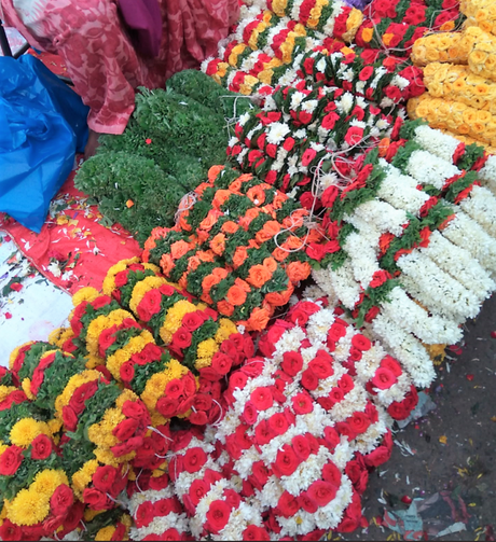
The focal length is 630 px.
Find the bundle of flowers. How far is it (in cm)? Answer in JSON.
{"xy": [312, 420], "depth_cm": 97.6}
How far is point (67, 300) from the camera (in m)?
1.253
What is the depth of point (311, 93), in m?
1.186
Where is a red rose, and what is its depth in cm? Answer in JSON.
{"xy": [218, 516], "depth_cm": 92.1}
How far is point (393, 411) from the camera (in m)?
1.016
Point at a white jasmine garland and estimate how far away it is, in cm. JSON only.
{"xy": [437, 288], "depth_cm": 100.8}
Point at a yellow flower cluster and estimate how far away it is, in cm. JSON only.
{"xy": [35, 498], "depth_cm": 86.8}
